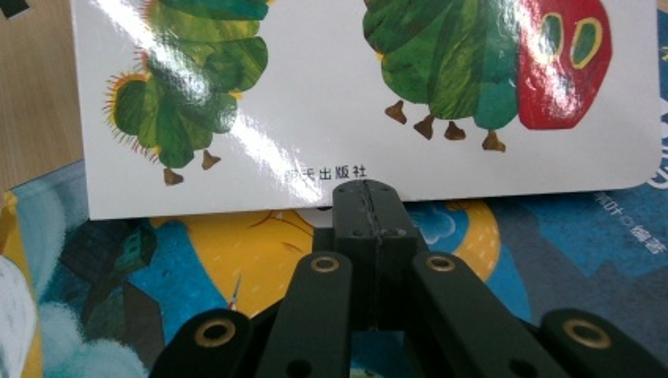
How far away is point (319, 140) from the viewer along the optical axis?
0.317 ft

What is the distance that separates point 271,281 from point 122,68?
0.271 ft

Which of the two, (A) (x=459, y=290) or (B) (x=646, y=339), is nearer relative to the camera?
(A) (x=459, y=290)

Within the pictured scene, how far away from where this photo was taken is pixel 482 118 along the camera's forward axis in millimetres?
93

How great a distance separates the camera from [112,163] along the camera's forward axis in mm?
107

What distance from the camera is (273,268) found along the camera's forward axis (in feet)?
0.36

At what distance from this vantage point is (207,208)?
0.10m

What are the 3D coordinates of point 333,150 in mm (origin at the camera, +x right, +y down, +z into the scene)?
(0, -11, 96)

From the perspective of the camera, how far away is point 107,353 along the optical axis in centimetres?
10.3

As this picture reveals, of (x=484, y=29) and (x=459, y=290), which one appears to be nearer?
(x=459, y=290)

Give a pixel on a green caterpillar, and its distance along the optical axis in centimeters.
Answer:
(443, 63), 9.4 centimeters

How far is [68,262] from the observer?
0.12 meters

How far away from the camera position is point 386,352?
0.09 metres

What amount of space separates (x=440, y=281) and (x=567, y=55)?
0.246 feet

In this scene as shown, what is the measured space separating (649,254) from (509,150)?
51 millimetres

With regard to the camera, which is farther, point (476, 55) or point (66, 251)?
point (66, 251)

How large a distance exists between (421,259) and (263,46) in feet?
0.23

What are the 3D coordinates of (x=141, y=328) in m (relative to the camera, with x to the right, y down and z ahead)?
(-0.060, 0.044, 0.106)
